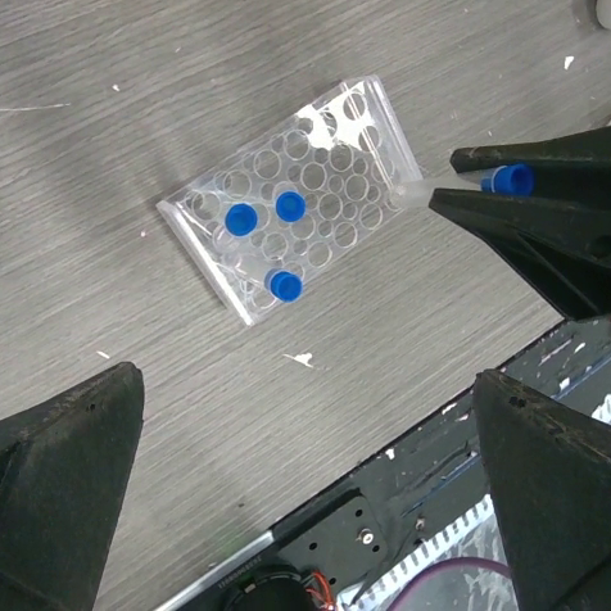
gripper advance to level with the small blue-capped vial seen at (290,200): 10.6 centimetres
